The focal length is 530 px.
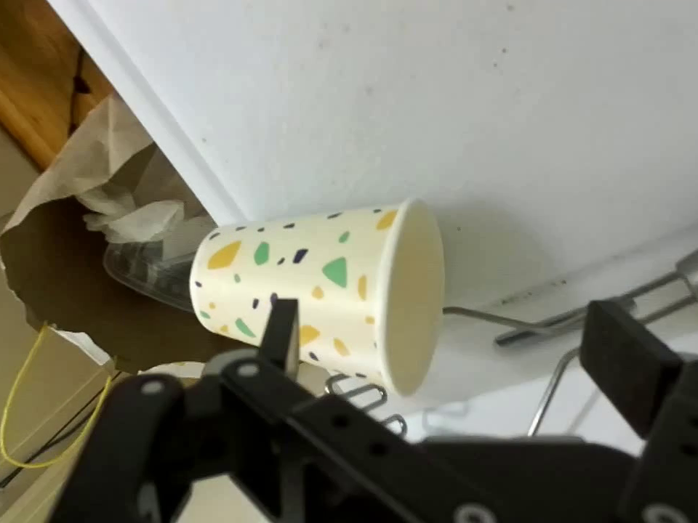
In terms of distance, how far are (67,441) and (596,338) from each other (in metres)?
1.55

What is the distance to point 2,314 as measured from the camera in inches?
54.92

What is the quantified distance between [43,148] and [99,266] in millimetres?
1324

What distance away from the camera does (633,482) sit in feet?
0.25

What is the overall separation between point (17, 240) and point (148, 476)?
0.47 meters

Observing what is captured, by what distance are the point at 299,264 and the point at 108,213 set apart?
36.8 cm

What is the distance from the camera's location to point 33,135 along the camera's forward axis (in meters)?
1.63

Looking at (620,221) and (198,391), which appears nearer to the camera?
(198,391)

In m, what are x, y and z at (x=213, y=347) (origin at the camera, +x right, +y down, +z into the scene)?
(-0.148, 0.094, 0.577)

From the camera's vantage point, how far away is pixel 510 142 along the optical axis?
246 mm

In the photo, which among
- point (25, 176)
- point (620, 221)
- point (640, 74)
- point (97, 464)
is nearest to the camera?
point (97, 464)

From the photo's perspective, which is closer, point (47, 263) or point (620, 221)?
point (620, 221)

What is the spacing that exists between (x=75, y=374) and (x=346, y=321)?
1.51m

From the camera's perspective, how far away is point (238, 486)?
11.3 centimetres

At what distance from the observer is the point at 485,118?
0.804 ft

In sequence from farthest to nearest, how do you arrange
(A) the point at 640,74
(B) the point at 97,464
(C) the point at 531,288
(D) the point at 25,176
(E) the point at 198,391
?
(D) the point at 25,176
(C) the point at 531,288
(A) the point at 640,74
(E) the point at 198,391
(B) the point at 97,464

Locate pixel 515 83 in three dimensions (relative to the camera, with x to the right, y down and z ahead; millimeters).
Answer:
(72, -78, 235)

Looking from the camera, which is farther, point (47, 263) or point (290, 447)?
point (47, 263)

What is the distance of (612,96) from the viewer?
0.23 meters

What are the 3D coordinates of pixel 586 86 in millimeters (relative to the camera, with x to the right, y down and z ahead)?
(100, -74, 228)

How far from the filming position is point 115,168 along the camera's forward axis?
0.45 metres

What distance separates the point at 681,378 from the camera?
114mm

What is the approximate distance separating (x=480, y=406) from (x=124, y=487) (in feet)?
0.89
